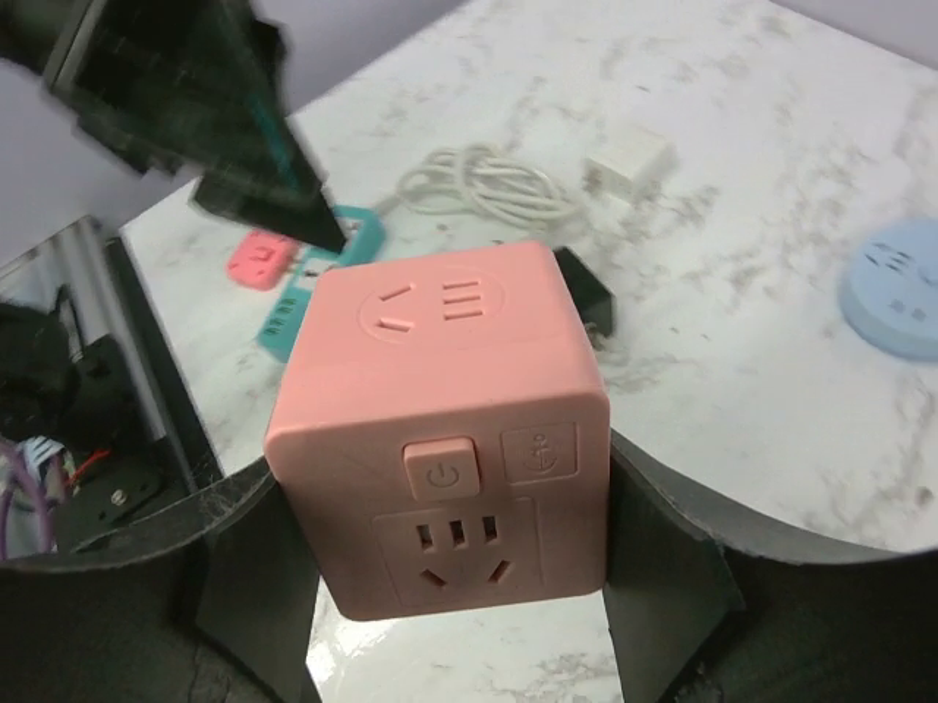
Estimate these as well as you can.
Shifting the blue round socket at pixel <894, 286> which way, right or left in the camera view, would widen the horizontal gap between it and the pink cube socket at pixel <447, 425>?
right
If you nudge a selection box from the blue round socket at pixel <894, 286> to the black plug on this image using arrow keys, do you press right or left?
left
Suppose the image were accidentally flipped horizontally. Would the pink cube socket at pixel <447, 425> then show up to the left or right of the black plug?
right
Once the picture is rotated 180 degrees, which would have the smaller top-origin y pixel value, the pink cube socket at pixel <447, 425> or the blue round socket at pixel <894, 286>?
the pink cube socket
